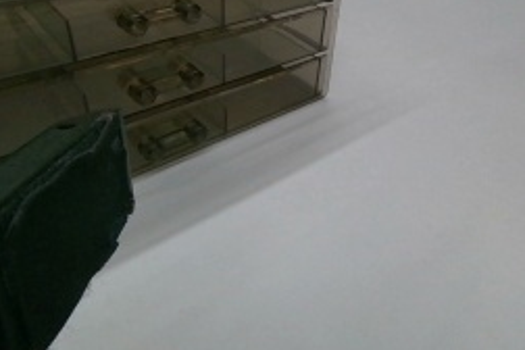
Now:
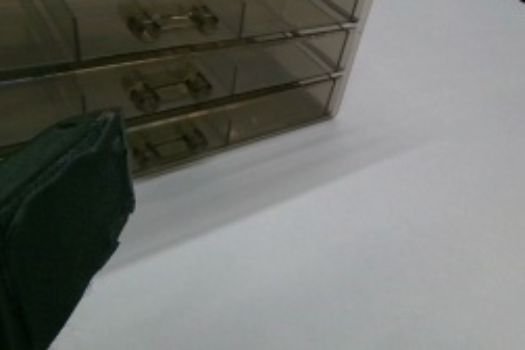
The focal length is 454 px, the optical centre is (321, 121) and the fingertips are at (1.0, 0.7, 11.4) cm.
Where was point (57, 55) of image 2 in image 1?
[53, 58]
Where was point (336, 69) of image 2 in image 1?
[319, 49]
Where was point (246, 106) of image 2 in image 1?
[238, 92]
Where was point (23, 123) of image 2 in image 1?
[25, 129]
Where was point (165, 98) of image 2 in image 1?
[161, 90]
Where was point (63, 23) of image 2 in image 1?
[55, 27]
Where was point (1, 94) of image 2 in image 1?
[5, 102]
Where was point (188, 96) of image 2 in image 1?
[183, 87]
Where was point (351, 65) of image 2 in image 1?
[333, 43]
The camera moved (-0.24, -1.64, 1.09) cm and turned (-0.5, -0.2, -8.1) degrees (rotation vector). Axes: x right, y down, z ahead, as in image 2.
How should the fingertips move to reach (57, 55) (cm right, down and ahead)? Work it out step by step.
Match in image 1: (53, 58)
Lens distortion: small
With the camera's turn undone = (53, 58) rotated by (0.5, 0.2, 8.1) degrees = (67, 17)
Shift in y = 17 - 55 = -38 px
Pixels from centre = 17 - 121 = -104 px
Depth = (focal length · move down - pixels from centre · move ahead) / shift = (454 · (-1.64) - (-104) · 1.09) / (-38) = (-744.56 - (-113.36)) / (-38) = -631.2 / (-38) = 16.6 cm
Right of the camera = (x - centre x) · depth / focal length = (57 - 321) · 16.6 / 454 = -9.7 cm
Down from the camera = (y - centre y) · depth / focal length = (55 - 121) · 16.6 / 454 = -2.4 cm
From the fingertips = (right, down, depth) - fingertips = (-9.7, -2.4, 16.6) - (1.0, 0.7, 11.4) = (-10.7, -3.1, 5.2) cm
Between the fingers? no
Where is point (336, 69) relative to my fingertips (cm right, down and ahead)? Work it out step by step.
Match in image 1: (319, 49)
Lens distortion: small
With the camera's turn undone = (319, 49) rotated by (0.5, 0.2, 8.1) degrees = (331, 45)
Shift in y = 45 - 69 = -24 px
Pixels from centre = 45 - 121 = -76 px
Depth = (focal length · move down - pixels from centre · move ahead) / shift = (454 · (-1.64) - (-76) · 1.09) / (-24) = (-744.56 - (-82.84)) / (-24) = -661.72 / (-24) = 27.6 cm
Right of the camera = (x - centre x) · depth / focal length = (336 - 321) · 27.6 / 454 = 0.9 cm
Down from the camera = (y - centre y) · depth / focal length = (69 - 121) · 27.6 / 454 = -3.2 cm
From the fingertips = (right, down, depth) - fingertips = (0.9, -3.2, 27.6) - (1.0, 0.7, 11.4) = (-0.1, -3.9, 16.2) cm
Between the fingers? no
